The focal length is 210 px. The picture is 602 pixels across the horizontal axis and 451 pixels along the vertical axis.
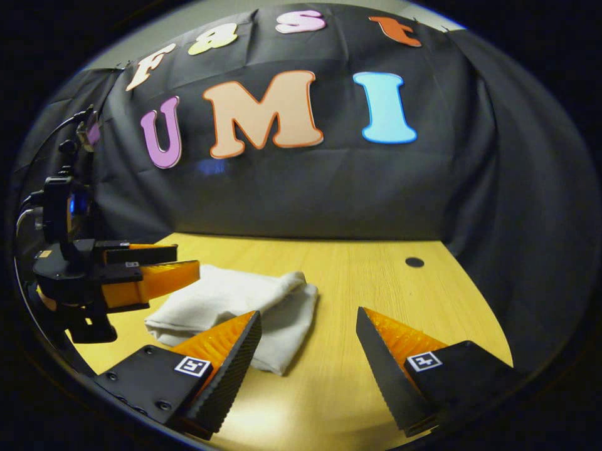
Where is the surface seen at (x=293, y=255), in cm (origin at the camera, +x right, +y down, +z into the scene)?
(-2.1, 9.9, 57.0)

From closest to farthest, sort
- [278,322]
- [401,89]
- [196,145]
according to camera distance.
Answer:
[278,322] → [401,89] → [196,145]

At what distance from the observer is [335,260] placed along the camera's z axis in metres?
0.527

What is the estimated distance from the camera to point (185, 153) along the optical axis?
0.602 meters

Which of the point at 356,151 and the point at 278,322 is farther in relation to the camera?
the point at 356,151

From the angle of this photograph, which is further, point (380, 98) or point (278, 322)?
point (380, 98)

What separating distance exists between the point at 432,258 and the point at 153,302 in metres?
0.738

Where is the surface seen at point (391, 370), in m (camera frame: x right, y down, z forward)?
(0.044, 0.080, 0.066)

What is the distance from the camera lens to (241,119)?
1.715 ft

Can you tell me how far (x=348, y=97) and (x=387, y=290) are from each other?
0.590 meters

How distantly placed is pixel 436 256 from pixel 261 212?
1.883 ft

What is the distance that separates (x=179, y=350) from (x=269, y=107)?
0.644m

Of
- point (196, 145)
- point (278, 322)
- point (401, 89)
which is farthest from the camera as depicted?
point (196, 145)

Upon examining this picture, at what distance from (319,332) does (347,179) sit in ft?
1.484

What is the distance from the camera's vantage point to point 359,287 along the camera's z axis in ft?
1.335

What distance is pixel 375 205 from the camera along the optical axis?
0.565 metres

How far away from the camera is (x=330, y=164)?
0.547 meters

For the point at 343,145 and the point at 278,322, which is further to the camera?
the point at 343,145

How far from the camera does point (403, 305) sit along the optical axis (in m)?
0.330

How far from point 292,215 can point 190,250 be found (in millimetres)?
401

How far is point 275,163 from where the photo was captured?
579mm

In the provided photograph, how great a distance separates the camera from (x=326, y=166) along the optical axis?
55.1 cm

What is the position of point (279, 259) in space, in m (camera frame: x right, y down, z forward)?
(-0.060, 0.108, 0.560)
